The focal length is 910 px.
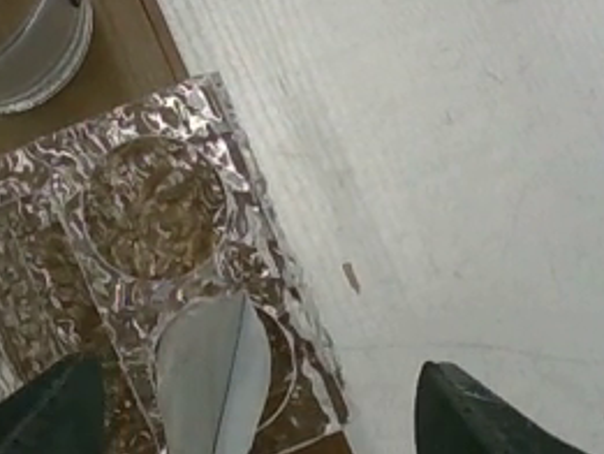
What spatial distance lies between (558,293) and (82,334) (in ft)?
0.640

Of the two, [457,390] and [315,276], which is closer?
[457,390]

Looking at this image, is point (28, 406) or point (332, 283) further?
point (332, 283)

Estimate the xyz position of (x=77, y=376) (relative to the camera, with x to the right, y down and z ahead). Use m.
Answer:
(-0.033, 0.022, 0.133)

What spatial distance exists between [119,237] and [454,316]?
0.160 meters

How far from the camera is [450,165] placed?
0.348 meters

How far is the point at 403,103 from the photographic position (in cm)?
34.6

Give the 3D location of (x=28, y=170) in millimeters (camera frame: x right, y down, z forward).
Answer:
(-69, -14, 228)

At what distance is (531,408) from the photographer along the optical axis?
0.354 metres

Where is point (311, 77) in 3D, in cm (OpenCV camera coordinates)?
(0.3, -5.5, 34.3)

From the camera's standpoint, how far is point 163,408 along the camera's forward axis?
0.698 ft

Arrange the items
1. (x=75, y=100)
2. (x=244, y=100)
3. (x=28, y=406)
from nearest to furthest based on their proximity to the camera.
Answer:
(x=28, y=406) → (x=75, y=100) → (x=244, y=100)

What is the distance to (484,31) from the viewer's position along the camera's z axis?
0.349 meters

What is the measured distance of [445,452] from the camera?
0.124 m

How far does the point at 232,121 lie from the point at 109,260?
4.8 cm

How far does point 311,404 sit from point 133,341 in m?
0.049

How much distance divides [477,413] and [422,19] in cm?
25.2

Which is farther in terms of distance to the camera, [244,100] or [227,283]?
[244,100]

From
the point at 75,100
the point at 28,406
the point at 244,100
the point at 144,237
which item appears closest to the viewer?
the point at 28,406

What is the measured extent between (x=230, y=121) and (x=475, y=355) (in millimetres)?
161

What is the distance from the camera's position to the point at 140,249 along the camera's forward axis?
23.5cm

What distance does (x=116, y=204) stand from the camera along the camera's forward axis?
0.233 meters

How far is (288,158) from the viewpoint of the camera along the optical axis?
34.2 cm
